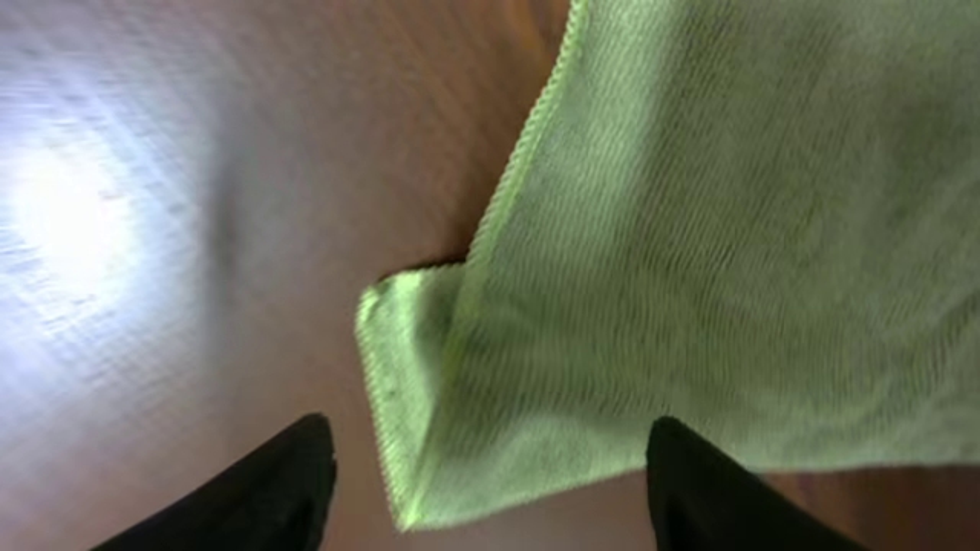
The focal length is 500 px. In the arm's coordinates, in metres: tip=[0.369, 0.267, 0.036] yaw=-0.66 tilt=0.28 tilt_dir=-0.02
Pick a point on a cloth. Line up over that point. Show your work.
Cloth: pixel (715, 277)
Going straight down, the gripper lands at: (449, 359)
Offset right in the image ≈ 0.079 m
Offset up in the image ≈ 0.020 m
Image right, in the arm's axes = (cos(yaw), sin(yaw)) = (cos(-0.66), sin(-0.66)) = (0.790, -0.613)
Image up, in the arm's axes = (-sin(yaw), cos(yaw)) = (0.613, 0.790)
Move = offset right × image right + offset up × image up = 0.079 × (0.790, -0.613) + 0.020 × (0.613, 0.790) = (0.075, -0.033) m
Target = tip + move = (0.369, 0.267) + (0.075, -0.033) = (0.444, 0.234) m
Distance to move = √(0.075² + (-0.033)²) = 0.082 m
Lined up to begin with (within 0.02 m)? 0.082 ≥ 0.02, so no
